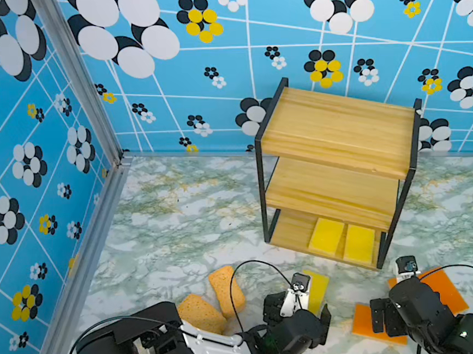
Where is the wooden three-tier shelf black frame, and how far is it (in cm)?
(322, 156), 75.5 cm
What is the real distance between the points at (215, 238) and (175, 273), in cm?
13.5
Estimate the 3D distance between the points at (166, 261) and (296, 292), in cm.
41.0
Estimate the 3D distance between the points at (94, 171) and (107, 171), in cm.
8.6
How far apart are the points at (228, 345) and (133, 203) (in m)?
0.665
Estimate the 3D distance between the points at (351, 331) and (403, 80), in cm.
65.8
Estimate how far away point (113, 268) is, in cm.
98.8
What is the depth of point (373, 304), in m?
0.770
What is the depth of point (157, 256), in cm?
101.1
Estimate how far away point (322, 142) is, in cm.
77.5
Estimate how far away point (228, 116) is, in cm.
117.4
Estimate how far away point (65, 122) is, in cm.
100.5
